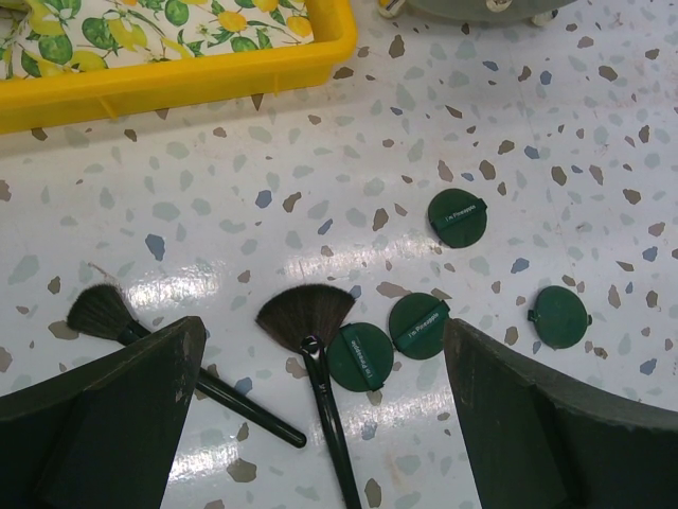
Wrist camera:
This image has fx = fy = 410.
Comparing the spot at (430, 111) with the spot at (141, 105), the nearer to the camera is the spot at (141, 105).
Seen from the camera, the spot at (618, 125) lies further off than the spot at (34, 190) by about 10 centimetres.
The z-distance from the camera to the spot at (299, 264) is 33 centimetres.
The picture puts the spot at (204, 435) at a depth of 29 centimetres.
